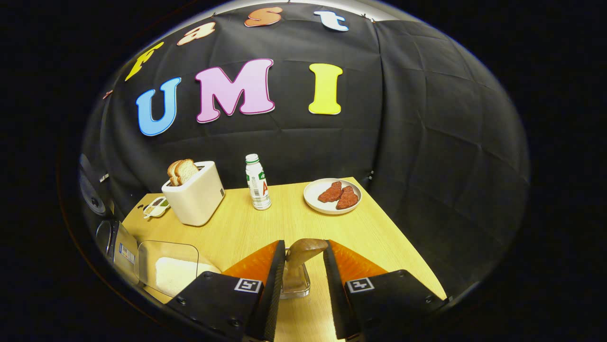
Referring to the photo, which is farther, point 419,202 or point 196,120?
point 419,202

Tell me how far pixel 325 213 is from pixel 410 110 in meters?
0.768

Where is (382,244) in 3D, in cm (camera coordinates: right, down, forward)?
(21.2, 21.2, 32.8)

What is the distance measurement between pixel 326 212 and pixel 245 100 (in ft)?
1.983

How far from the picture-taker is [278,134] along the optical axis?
0.667 meters

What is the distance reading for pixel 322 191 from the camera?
1.899ft

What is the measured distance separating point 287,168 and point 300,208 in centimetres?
30.6

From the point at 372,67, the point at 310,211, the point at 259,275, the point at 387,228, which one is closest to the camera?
the point at 259,275

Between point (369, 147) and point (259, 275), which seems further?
point (369, 147)

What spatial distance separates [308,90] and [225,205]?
2.192ft

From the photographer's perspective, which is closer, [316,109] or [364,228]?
[364,228]

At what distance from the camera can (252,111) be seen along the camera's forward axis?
0.589m

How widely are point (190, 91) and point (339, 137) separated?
804mm

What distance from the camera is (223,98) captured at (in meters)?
0.520

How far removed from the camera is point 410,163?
27.62 inches

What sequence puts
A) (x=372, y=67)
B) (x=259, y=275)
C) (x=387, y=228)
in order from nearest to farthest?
(x=259, y=275), (x=387, y=228), (x=372, y=67)

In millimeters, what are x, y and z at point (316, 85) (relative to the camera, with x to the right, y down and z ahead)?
(57, -479, 599)

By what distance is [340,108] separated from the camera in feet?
2.231

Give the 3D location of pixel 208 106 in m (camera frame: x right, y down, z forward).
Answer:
(-0.428, -0.349, 0.514)

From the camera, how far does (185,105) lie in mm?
467

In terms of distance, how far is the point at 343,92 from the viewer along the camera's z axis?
2.114 ft

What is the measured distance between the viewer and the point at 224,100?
0.527m

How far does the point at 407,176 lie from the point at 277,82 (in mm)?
888
